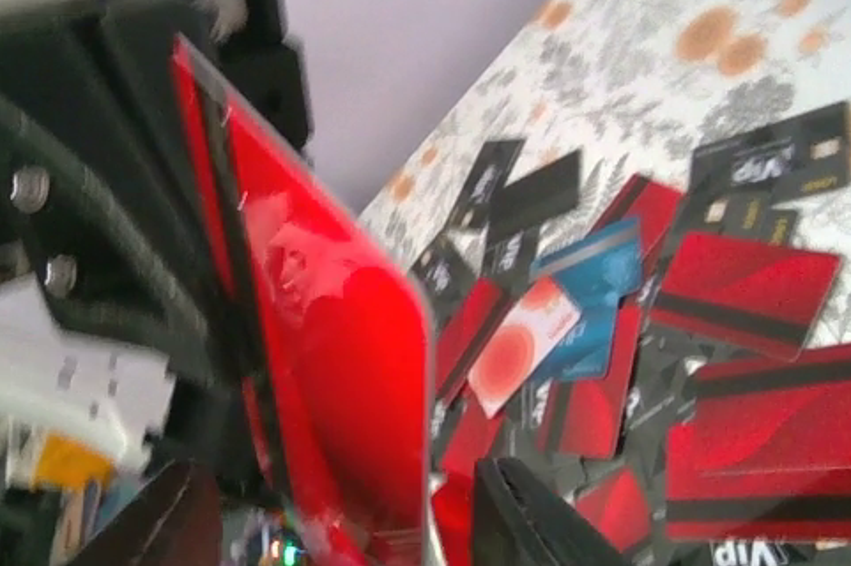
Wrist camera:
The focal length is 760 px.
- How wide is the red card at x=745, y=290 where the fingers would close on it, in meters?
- about 0.055 meters
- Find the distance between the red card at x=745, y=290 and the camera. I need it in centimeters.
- about 37.4 centimeters
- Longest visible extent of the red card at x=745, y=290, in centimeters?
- about 8.2 centimeters
